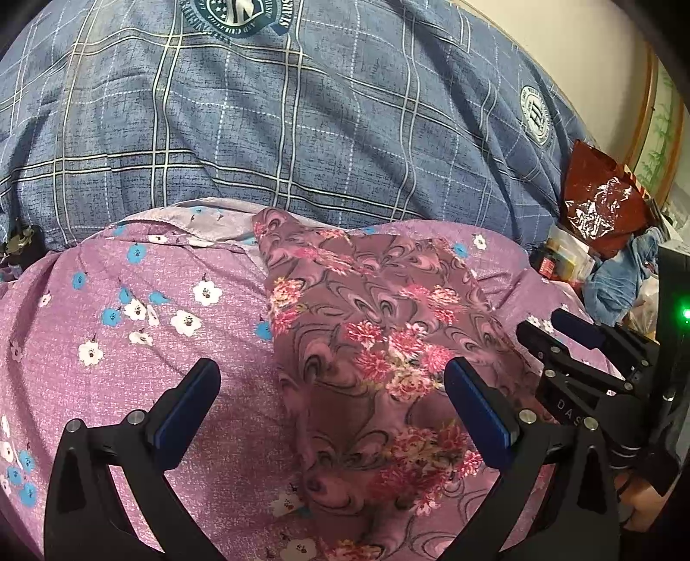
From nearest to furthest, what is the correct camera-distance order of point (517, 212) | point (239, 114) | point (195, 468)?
point (195, 468) < point (239, 114) < point (517, 212)

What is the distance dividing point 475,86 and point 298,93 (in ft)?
0.799

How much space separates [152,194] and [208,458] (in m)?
0.250

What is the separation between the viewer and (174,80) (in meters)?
0.173

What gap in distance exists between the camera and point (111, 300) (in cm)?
16.9

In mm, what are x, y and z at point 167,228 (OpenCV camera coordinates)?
(-166, -54, 228)

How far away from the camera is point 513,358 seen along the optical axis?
0.602ft

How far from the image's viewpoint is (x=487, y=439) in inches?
2.50

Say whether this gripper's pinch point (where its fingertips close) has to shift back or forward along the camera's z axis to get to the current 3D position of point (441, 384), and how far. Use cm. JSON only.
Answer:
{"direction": "forward", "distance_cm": 2.2}

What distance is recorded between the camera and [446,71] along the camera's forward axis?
24.7 centimetres

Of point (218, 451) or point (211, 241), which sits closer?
point (218, 451)

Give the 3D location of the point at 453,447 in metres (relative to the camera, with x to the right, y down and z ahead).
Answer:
(0.069, 0.093, 0.118)

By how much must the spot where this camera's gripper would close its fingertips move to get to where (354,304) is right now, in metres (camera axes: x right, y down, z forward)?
(0.015, -0.020, 0.046)

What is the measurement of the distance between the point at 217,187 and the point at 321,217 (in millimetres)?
122

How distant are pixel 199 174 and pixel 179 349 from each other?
174 mm

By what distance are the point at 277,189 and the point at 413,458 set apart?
0.261 meters

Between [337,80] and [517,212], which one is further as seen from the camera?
[517,212]

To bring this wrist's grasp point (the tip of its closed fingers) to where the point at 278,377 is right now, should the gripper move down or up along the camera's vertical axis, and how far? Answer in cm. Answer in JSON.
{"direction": "down", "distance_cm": 2.8}

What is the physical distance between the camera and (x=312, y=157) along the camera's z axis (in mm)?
261

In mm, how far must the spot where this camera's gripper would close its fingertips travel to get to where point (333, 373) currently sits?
17

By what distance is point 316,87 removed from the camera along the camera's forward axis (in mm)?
225

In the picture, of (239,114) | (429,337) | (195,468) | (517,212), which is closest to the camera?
(195,468)

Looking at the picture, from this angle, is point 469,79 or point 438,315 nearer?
point 438,315

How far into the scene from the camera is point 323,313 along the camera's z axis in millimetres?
165

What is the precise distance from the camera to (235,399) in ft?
0.481

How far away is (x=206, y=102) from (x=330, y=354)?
25.8cm

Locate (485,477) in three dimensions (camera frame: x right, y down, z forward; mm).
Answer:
(90, 115, 105)
